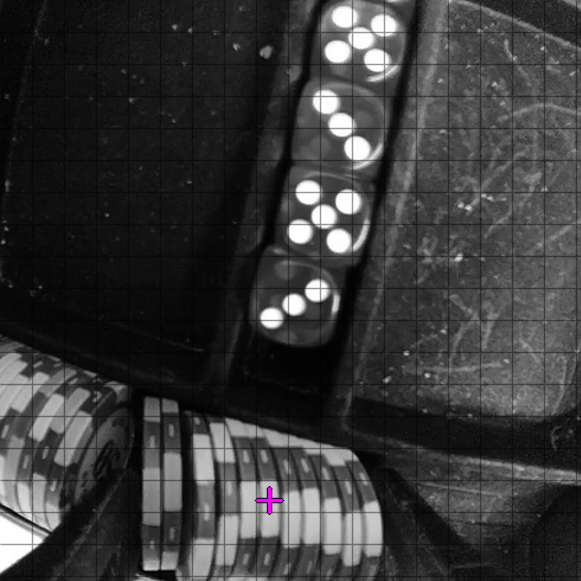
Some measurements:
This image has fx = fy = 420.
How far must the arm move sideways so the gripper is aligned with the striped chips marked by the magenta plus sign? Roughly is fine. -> right by 3 mm
